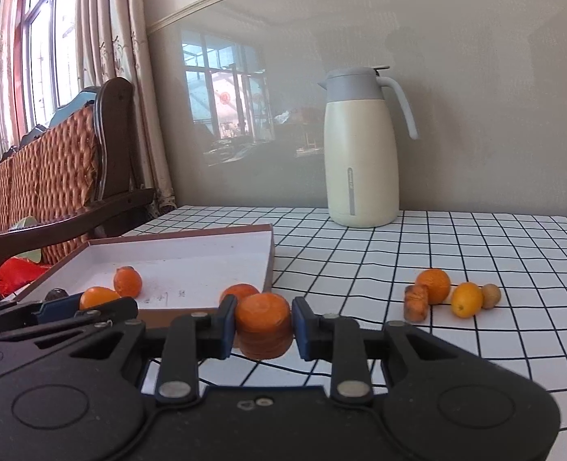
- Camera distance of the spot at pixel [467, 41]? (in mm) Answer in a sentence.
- Along the camera's viewing axis, the spot at pixel [467, 41] is 424 mm out.
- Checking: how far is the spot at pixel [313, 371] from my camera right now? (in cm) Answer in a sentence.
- The z-distance from the camera to the spot at pixel [313, 371] is 22.8 cm.
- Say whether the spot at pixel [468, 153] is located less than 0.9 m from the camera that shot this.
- Yes.
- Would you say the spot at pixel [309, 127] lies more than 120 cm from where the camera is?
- No.
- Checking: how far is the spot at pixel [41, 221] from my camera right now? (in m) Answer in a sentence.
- The spot at pixel [41, 221] appears at a camera distance of 0.848 m.
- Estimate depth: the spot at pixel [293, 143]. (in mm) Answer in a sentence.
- The camera is separated from the spot at pixel [293, 143] by 659 mm.
